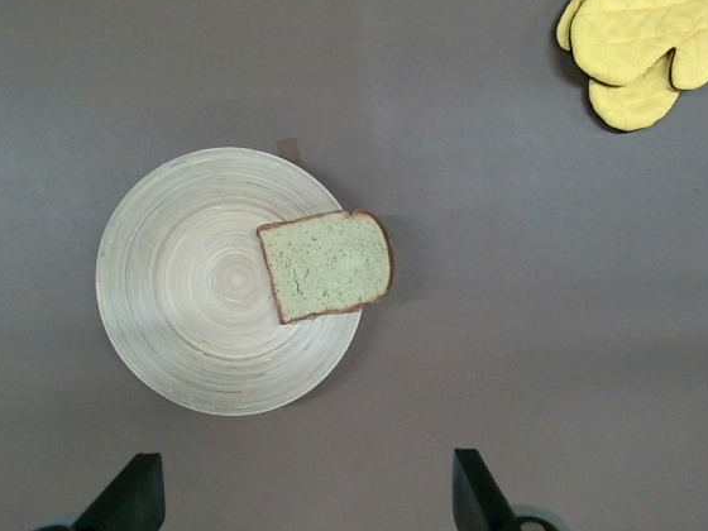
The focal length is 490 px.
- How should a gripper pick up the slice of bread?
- Gently, without squashing it
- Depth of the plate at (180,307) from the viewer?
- 0.569 meters
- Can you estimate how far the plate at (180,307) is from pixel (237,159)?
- 0.185 meters
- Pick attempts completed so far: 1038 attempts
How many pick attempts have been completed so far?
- 1038 attempts
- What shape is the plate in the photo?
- The plate is round.
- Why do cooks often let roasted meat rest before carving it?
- Resting helps the meat keep more of its juices when it is cut.
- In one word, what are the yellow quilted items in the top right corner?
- Mitts
